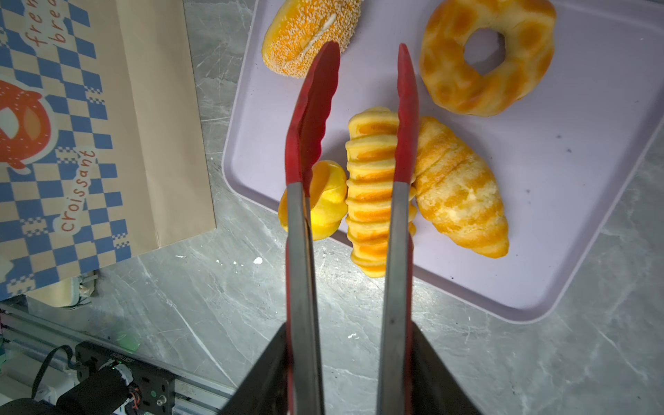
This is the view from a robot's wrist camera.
1. From which side of the photo should a sideways-moving cover start so that the seeded bun at pixel 309,32 stays visible longer than the croissant at pixel 460,194, left or right? Return JSON.
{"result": "right"}
2. Moving your eyes upward from the bottom of the picture, which do you hit first: the seeded bun at pixel 309,32 or the ridged roll at pixel 370,187? Return JSON.
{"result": "the ridged roll"}
3. Looking at the front of a transparency of this image, is the croissant at pixel 460,194 on the left or right of the seeded bun at pixel 309,32? Return JSON.
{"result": "right"}
